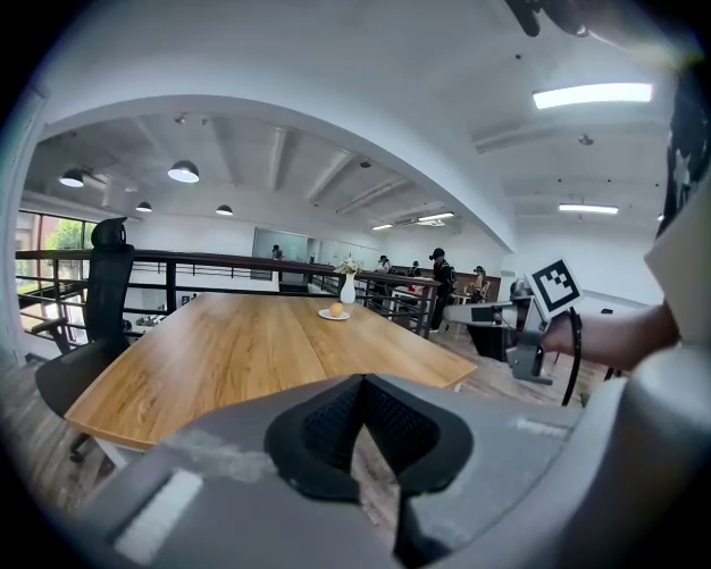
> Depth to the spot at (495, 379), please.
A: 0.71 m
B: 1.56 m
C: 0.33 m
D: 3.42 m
B
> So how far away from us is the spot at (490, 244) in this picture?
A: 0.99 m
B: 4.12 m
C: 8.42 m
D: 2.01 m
B
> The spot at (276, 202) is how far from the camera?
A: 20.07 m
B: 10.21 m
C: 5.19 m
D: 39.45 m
C
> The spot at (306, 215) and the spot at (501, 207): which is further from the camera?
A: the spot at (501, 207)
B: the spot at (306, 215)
B
